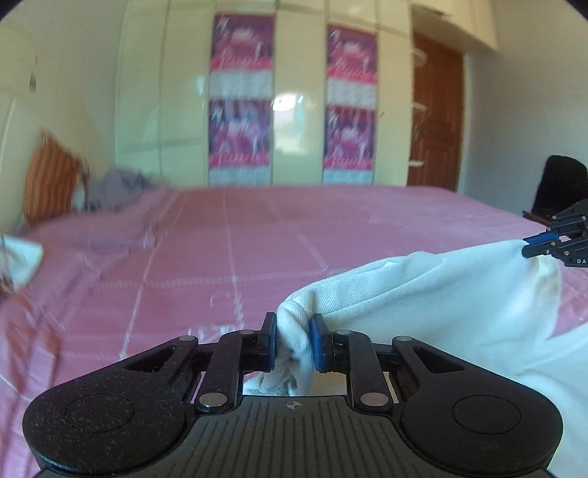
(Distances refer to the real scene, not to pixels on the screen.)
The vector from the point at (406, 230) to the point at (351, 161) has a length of 148 cm.
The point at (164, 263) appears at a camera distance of 37 cm.
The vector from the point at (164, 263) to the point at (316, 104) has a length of 165 cm.
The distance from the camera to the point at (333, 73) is 156 cm.
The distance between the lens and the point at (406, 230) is 54 cm.
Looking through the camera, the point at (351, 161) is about 187 cm away.
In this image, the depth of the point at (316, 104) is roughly 163 cm.
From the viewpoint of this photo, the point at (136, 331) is 25 cm away.
